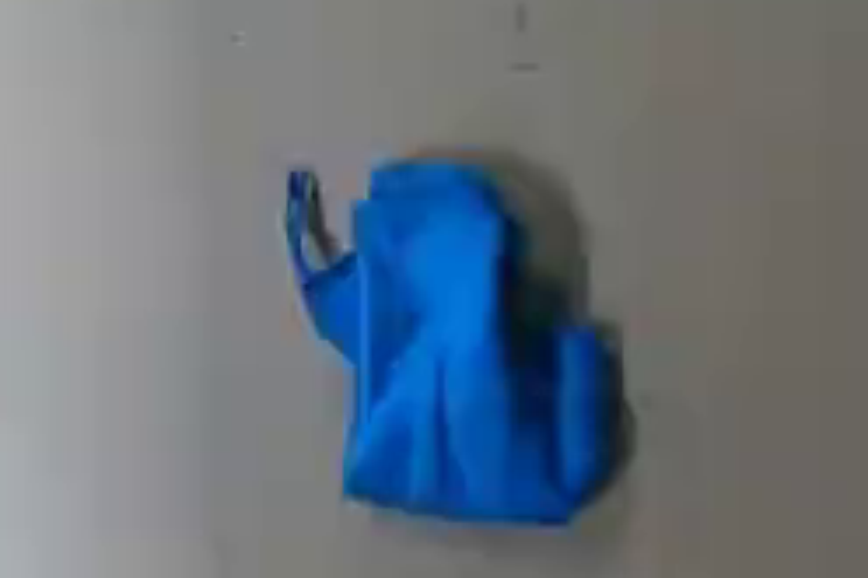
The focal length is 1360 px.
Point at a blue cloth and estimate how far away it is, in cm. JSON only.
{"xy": [484, 397], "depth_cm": 54.4}
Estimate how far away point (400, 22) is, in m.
0.562
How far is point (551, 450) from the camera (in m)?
0.560
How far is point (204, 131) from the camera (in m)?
0.571
